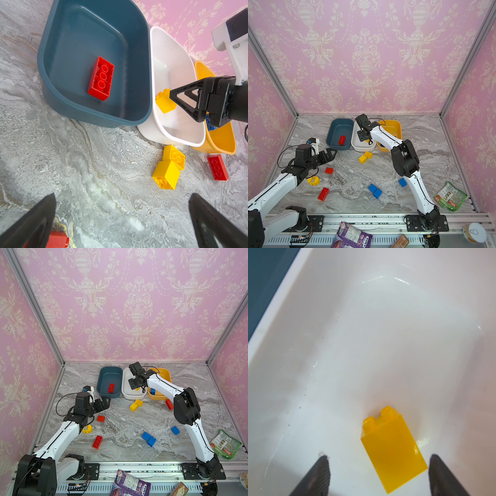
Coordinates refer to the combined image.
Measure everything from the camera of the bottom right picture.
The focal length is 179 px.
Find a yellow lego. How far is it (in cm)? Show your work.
Location: (393, 447)
Edge pixels: (370, 459), (413, 437)
Size in pixels = √((413 - 370)² + (459 - 437)²) = 48 px
Actual size ≈ 3.1 cm
Depth = focal length · actual size / size in pixels = 179 · 3.1 / 48 = 11.6 cm
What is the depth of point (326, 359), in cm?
15.4
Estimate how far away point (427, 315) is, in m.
0.16
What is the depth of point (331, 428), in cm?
15.0
